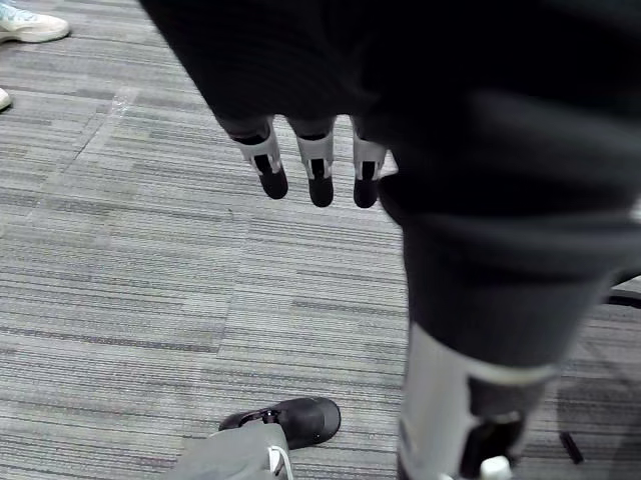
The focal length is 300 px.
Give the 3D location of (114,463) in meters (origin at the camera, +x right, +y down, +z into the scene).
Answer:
(-0.314, 0.314, 0.442)

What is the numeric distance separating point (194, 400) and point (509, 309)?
0.544 metres

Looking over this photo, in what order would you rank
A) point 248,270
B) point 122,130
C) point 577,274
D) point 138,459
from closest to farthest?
1. point 577,274
2. point 138,459
3. point 248,270
4. point 122,130

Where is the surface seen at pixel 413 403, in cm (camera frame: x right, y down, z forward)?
(2.3, 4.2, 8.3)

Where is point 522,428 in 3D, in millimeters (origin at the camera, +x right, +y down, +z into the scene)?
(56, 52, 88)

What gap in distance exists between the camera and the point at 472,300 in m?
0.065

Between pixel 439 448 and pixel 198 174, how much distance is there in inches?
29.12

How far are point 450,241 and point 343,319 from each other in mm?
517

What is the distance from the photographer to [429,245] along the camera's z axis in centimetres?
6.5

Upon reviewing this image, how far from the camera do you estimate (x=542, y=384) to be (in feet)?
0.256

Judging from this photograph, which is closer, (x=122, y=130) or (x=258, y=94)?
(x=258, y=94)

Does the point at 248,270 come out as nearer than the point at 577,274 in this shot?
No

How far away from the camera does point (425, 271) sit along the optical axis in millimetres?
69

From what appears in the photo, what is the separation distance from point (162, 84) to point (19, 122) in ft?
1.167

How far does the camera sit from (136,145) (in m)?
0.732

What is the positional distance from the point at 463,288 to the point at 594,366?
0.705 meters

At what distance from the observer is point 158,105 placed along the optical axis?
81.9cm

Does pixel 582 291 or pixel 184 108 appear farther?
pixel 184 108

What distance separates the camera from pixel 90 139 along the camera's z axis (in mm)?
730

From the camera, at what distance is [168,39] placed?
62mm

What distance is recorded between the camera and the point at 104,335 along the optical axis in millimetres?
521

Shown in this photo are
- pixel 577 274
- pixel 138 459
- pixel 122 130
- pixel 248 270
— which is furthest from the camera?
pixel 122 130

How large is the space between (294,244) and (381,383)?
0.309m
